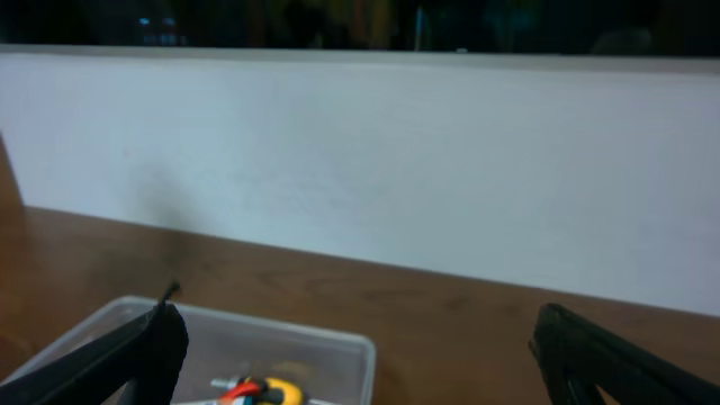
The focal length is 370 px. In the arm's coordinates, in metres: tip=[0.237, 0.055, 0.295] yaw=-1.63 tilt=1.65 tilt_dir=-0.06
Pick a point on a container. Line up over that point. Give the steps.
Container: at (243, 344)
Going straight down, the gripper lands: below the image
Error right in the image ≈ -0.131 m
Error up in the image ≈ 0.250 m
Image right, in the arm's axes = (cos(yaw), sin(yaw)) = (cos(-1.63), sin(-1.63)) = (-0.059, -0.998)
Image up, in the arm's axes = (-sin(yaw), cos(yaw)) = (0.998, -0.059)
Move = error right × image right + error up × image up = -0.131 × (-0.059, -0.998) + 0.250 × (0.998, -0.059) = (0.257, 0.116) m
New position = tip + move = (0.237, 0.055) + (0.257, 0.116) = (0.494, 0.171) m
Distance to move = √(0.257² + 0.116²) = 0.282 m
Lined up before the move (within 0.02 m)? 0.282 ≥ 0.02, so no
